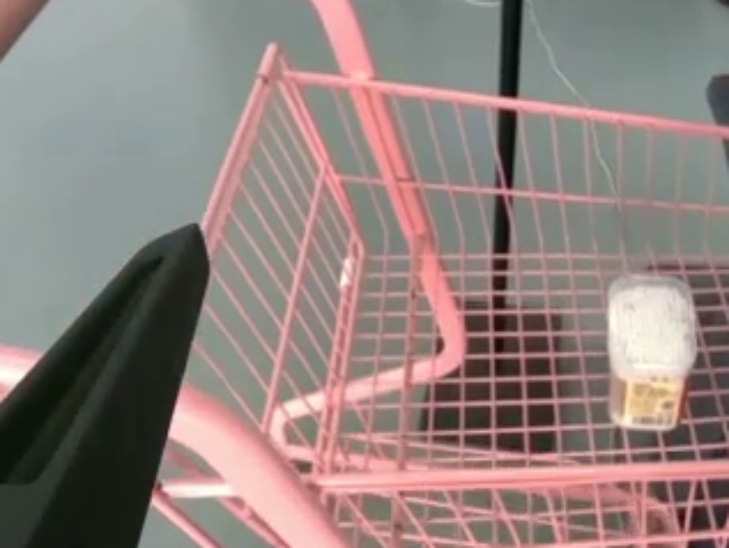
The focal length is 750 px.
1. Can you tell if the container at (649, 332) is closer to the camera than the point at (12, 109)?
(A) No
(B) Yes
B
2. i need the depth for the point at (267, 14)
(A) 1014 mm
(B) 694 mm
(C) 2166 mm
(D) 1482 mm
C
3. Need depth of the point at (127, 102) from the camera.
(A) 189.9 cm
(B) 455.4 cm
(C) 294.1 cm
A
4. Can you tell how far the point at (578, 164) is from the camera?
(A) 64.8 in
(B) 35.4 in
A
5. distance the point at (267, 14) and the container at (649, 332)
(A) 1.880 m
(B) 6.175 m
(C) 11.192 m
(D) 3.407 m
A
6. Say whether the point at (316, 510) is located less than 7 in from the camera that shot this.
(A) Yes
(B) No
B
